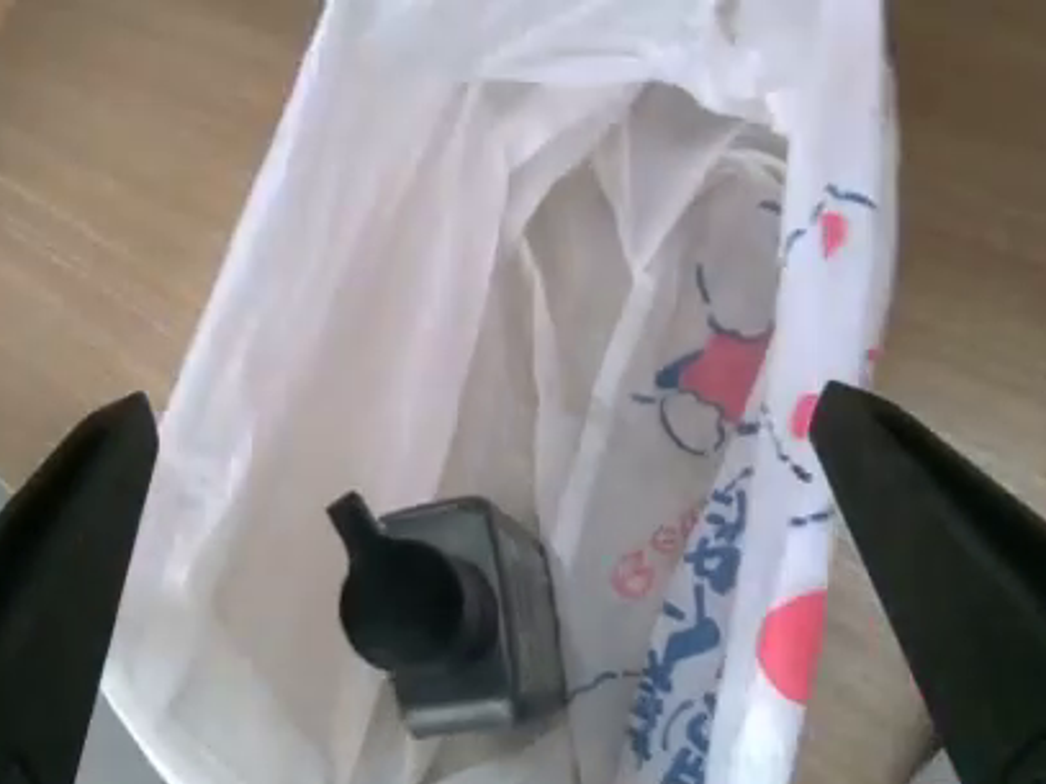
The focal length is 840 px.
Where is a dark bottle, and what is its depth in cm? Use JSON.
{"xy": [448, 587], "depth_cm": 19.3}
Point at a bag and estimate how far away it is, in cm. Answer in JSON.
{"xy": [551, 296], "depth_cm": 32.4}
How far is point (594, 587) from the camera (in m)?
0.29
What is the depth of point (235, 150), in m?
0.42
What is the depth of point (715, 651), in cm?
24.6
